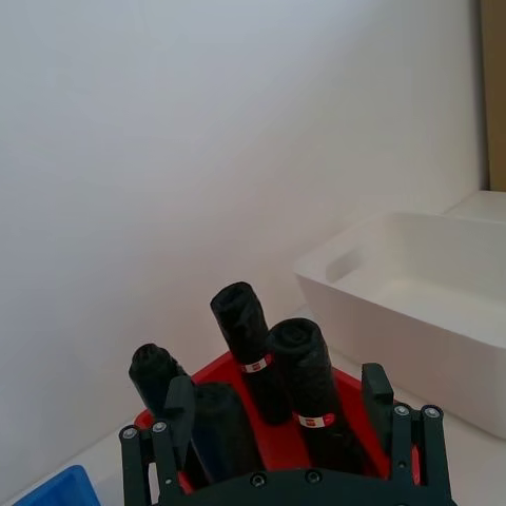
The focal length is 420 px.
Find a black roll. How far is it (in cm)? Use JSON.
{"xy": [235, 305], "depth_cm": 37.4}
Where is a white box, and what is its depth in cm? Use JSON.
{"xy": [472, 310], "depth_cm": 51.5}
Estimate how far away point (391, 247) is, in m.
0.598
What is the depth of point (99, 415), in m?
0.479
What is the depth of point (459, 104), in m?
0.805
